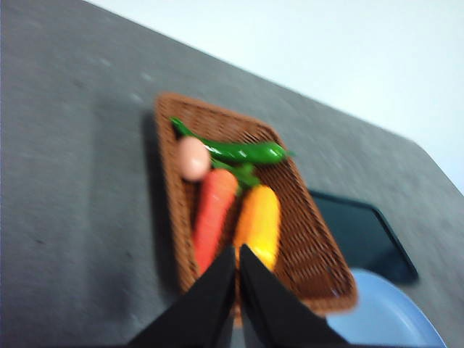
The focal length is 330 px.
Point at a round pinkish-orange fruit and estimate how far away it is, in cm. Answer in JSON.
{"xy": [193, 158], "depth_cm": 38.6}
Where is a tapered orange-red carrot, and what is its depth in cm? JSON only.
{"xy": [212, 214], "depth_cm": 34.7}
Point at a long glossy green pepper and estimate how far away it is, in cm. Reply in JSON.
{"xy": [239, 150], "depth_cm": 45.5}
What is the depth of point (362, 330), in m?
0.403
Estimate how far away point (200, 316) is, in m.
0.076
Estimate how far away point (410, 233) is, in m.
0.649
